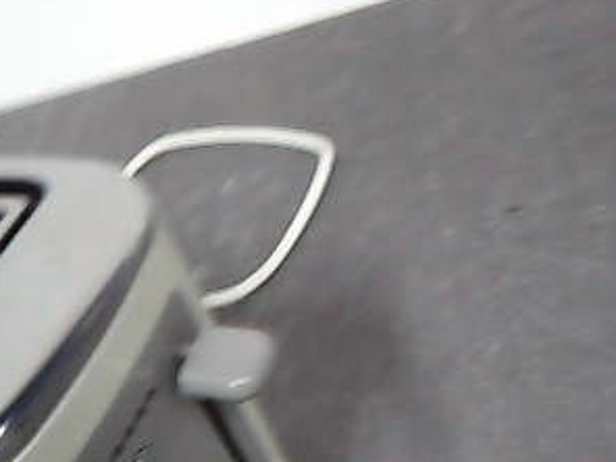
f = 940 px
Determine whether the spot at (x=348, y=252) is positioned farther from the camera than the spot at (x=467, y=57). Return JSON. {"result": false}
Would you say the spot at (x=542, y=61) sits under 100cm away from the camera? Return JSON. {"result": true}
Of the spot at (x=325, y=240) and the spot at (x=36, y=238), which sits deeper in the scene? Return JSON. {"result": "spot at (x=325, y=240)"}
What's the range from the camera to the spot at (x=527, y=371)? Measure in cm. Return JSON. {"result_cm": 44.1}
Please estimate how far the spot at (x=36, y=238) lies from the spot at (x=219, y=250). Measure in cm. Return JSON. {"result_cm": 27.3}
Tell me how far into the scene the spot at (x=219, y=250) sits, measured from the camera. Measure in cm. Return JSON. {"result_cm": 57.6}
